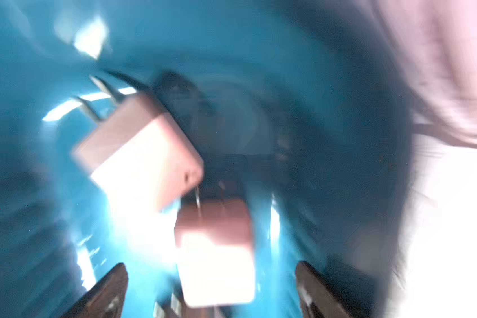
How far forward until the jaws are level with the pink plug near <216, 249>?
Estimated 6 mm.

